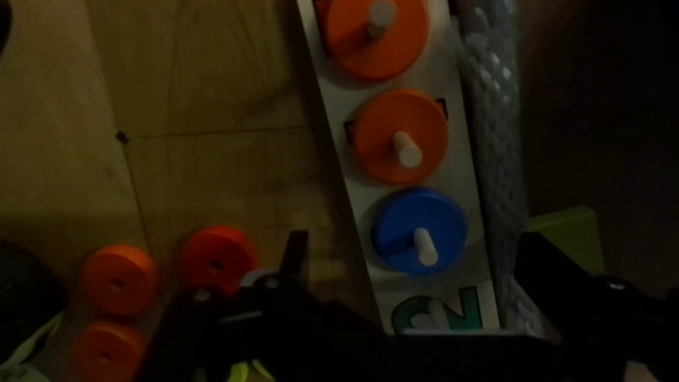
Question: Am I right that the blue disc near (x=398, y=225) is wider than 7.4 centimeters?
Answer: nope

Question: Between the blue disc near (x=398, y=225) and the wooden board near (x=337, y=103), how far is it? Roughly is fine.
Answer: approximately 5 centimeters

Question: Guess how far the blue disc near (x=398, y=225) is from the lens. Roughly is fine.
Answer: approximately 16 centimeters

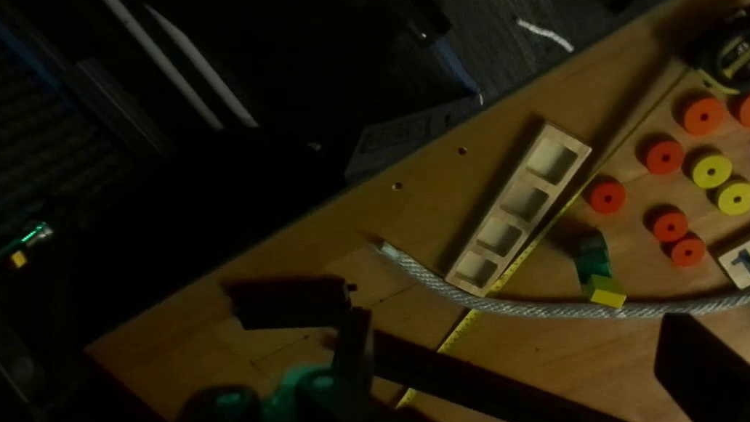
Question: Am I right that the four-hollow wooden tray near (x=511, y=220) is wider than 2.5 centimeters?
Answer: yep

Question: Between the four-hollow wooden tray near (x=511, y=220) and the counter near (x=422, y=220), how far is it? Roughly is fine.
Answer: approximately 10 centimeters

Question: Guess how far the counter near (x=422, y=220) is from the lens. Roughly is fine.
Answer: approximately 62 centimeters

